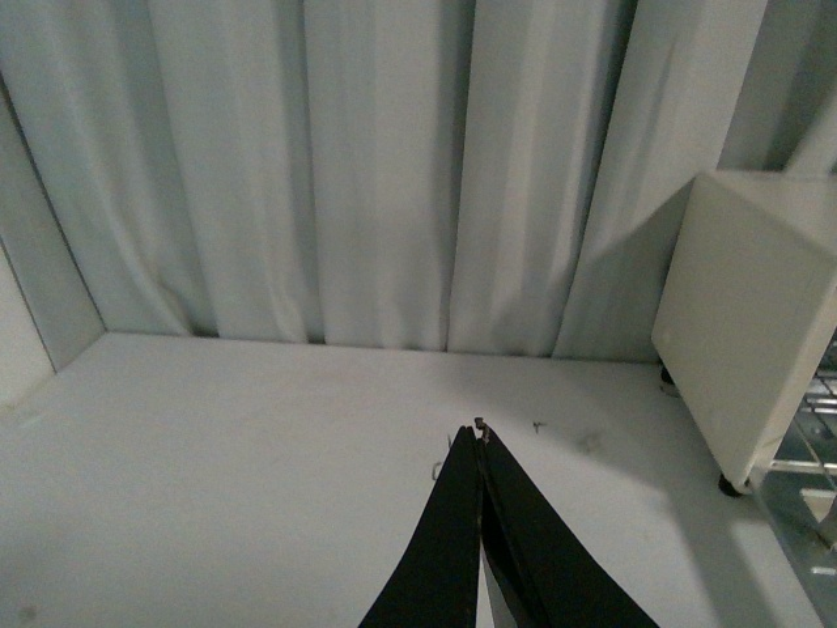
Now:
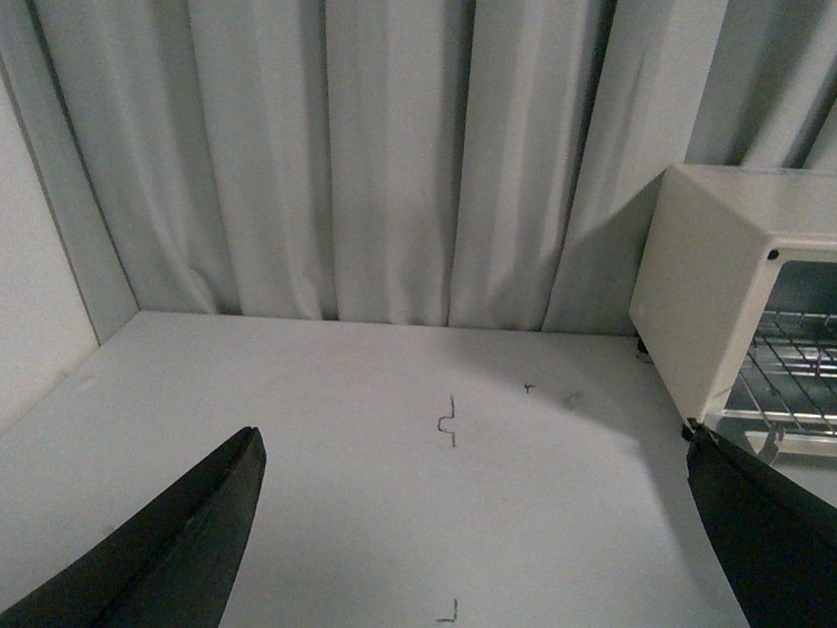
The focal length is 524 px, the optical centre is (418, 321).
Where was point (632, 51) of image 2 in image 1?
[660, 39]
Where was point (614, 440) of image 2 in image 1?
[638, 492]
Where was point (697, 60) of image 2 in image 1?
[737, 49]
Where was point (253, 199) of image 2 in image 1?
[225, 210]
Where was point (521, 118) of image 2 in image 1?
[530, 117]
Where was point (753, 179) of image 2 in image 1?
[802, 188]
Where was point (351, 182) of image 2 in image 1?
[335, 191]
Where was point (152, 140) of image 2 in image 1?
[111, 143]
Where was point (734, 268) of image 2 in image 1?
[788, 295]
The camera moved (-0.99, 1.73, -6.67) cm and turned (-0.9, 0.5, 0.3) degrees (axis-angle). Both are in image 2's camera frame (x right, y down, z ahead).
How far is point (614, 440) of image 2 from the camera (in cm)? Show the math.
Same point in image 1: (638, 492)
Lens distortion: small
Without the rotation = (638, 492) rotated by (0.9, -0.5, -0.3) degrees = (632, 481)
Parallax in y = 481 − 440 = 41 px
Pixels from centre = 481 − 321 = 160 px
Depth = (focal length × move down − pixels from centre × move ahead) ÷ parallax = (524 × 1.73 − 160 × (-6.67)) ÷ 41 = (906.52 − (-1067.2)) ÷ 41 = 1973.72 ÷ 41 = 48.1 cm
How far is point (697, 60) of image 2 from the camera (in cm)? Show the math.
Same point in image 1: (737, 49)
Lens distortion: small
Without the rotation = (737, 49) rotated by (0.9, -0.5, -0.3) degrees = (732, 38)
Parallax in x = 732 − 697 = 35 px
Pixels from centre = 732 − 418 = 314 px
Depth = (focal length × move right − pixels from centre × move ahead) ÷ parallax = (524 × (-0.99) − 314 × (-6.67)) ÷ 35 = (-518.76 − (-2094.38)) ÷ 35 = 1575.62 ÷ 35 = 45.0 cm
